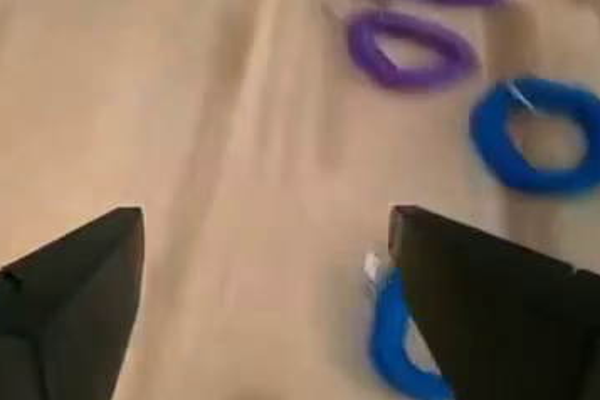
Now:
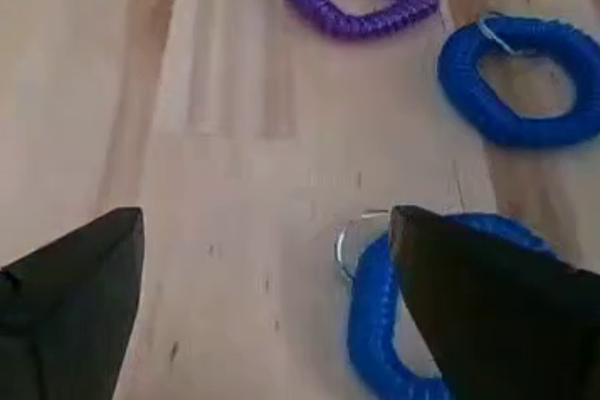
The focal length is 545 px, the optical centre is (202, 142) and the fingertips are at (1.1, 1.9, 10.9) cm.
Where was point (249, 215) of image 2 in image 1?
[298, 237]
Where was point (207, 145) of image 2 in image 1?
[268, 174]
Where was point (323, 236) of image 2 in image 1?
[355, 256]
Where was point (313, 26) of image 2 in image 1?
[368, 75]
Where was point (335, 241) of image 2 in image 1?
[364, 260]
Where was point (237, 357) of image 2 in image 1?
[280, 353]
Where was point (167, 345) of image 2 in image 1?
[219, 341]
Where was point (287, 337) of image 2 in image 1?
[317, 338]
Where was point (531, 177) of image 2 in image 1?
[539, 222]
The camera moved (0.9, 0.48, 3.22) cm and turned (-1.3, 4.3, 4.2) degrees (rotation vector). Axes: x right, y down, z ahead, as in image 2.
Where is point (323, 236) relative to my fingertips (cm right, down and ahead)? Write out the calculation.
In image 1: (355, 256)
Lens distortion: small
Corrected for the turn = (355, 256) rotated by (1.3, -4.3, -4.2) degrees = (318, 231)
Disparity in x = 318 - 323 = -5 px, too small to triangulate
Depth by eye ~ 14.9 cm
Right of the camera = (x - centre x) * depth / focal length = (323 - 202) * 14.9 / 545 = 3.3 cm
Down from the camera = (y - centre y) * depth / focal length = (236 - 142) * 14.9 / 545 = 2.6 cm
From the fingertips = (right, down, depth) - fingertips = (3.3, 2.6, 14.9) - (1.1, 1.9, 10.9) = (2.2, 0.7, 4.0) cm
Between the fingers? no
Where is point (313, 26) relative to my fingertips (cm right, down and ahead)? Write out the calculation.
In image 1: (368, 75)
Lens distortion: small
Corrected for the turn = (368, 75) rotated by (1.3, -4.3, -4.2) degrees = (319, 54)
Disparity in y = 54 - 26 = 28 px
Pixels from centre = 54 - 142 = -88 px
Depth = (focal length * move down - pixels from centre * move ahead) / disparity = (545 * 0.48 - (-88) * 3.22) / 28 = (261.6 - (-283.36)) / 28 = 544.96 / 28 = 19.5 cm
Right of the camera = (x - centre x) * depth / focal length = (313 - 202) * 19.5 / 545 = 4.0 cm
Down from the camera = (y - centre y) * depth / focal length = (26 - 142) * 19.5 / 545 = -4.2 cm
From the fingertips = (right, down, depth) - fingertips = (4.0, -4.2, 19.5) - (1.1, 1.9, 10.9) = (2.9, -6.1, 8.6) cm
Between the fingers? no
